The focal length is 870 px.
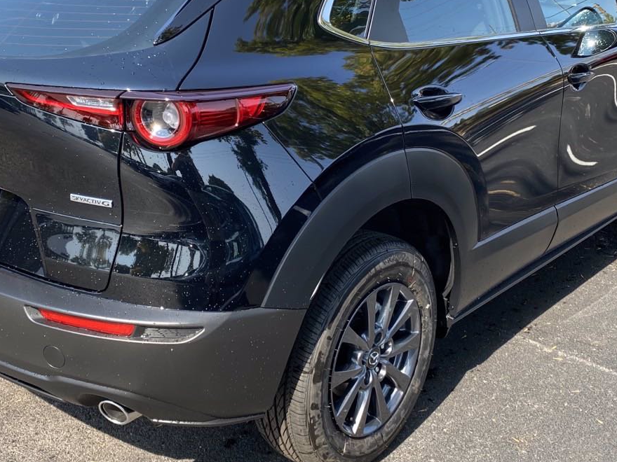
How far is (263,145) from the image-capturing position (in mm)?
2313

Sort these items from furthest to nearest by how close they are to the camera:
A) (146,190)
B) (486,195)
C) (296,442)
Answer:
(486,195) → (296,442) → (146,190)

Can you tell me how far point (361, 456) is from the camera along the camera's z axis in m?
2.90

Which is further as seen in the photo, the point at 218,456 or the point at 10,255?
the point at 218,456

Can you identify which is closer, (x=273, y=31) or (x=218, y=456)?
(x=273, y=31)

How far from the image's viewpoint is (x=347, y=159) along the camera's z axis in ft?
8.27

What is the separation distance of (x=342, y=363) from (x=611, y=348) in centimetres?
160

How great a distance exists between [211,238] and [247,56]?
52 centimetres

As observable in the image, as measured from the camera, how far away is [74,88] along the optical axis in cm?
221

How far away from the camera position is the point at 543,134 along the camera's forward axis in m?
3.47

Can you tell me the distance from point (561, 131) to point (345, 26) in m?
1.32

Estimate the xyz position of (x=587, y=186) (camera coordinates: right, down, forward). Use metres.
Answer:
(1.24, -0.20, 3.92)

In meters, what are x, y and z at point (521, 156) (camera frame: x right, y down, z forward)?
(0.82, -0.29, 3.36)

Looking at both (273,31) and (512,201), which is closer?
(273,31)

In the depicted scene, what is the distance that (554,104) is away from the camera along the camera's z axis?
11.6 ft

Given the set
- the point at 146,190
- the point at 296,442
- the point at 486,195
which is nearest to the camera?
the point at 146,190

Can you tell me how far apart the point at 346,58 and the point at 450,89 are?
51cm

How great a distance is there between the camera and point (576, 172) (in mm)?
3797

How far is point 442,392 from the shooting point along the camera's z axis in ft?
11.4

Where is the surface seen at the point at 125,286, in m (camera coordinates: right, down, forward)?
(-0.49, 0.15, 2.28)

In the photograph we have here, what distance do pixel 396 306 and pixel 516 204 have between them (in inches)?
30.4

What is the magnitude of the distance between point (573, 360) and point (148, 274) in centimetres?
217

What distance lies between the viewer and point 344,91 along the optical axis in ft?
8.42
